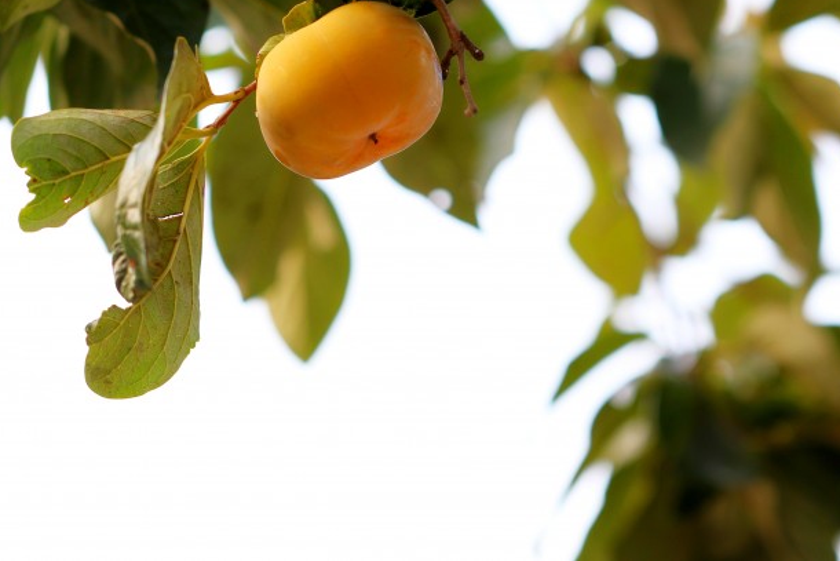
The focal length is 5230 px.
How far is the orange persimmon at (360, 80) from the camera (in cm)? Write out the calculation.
Edge pixels: (254, 91), (443, 90)
Physical size ≈ 6.8 cm
Size in the image = √((443 - 254)² + (91 - 90)²) = 189 px
Distance = focal length × physical size / size in the image = 5230 × 6.8 / 189 = 188.2 cm
